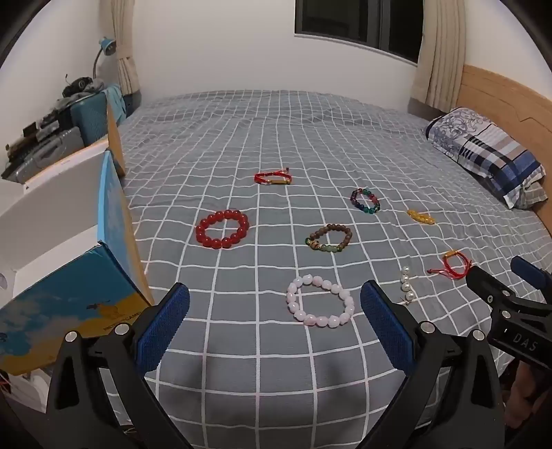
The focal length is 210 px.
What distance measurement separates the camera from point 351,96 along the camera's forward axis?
1.04m

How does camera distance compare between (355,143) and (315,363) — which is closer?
(315,363)

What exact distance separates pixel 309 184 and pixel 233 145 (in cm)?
29.3

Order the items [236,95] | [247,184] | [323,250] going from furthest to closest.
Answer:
[236,95] > [247,184] > [323,250]

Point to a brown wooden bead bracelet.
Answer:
[328,237]

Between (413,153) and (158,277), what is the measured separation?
864 mm

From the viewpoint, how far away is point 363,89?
996 mm

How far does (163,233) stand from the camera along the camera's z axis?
0.28 m

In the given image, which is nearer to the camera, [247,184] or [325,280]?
[325,280]

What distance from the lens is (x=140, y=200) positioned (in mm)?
334

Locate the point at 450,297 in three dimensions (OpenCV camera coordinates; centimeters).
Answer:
(25.0, 10.0, 21.2)

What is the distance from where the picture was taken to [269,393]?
0.461ft

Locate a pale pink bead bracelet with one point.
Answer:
(320, 305)

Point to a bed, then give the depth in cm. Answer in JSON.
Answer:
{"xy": [242, 363], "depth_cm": 16.1}

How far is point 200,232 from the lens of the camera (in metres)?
0.29

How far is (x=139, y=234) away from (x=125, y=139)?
0.67m

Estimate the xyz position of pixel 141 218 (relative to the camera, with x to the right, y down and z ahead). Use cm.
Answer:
(-21.7, -1.5, 29.9)

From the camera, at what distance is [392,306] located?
0.08 metres

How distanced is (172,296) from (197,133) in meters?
0.71

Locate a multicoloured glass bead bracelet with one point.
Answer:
(365, 201)

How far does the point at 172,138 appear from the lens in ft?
2.07

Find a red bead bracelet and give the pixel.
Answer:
(223,229)
